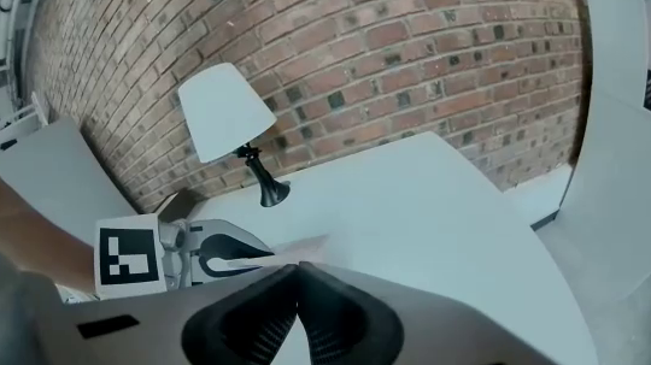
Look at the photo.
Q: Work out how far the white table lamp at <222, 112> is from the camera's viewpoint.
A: approx. 34.3 cm
